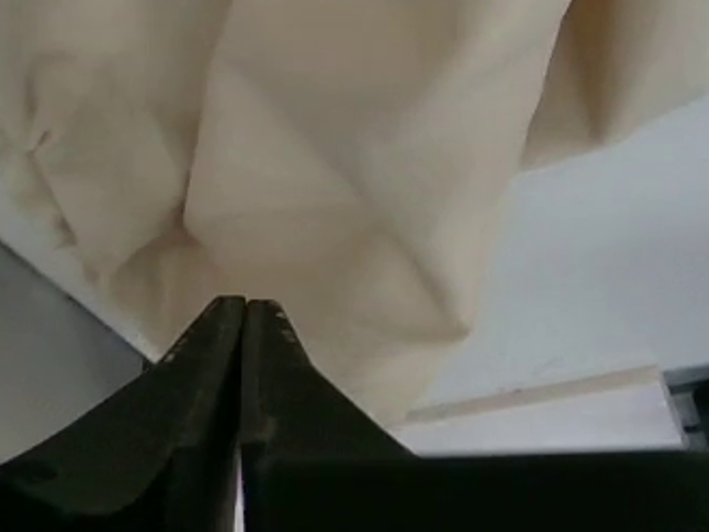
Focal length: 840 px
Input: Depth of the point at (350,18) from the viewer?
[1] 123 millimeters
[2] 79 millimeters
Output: 1
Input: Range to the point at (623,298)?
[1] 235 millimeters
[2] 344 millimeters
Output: 1
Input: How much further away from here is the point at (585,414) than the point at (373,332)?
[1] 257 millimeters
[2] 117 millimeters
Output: 2
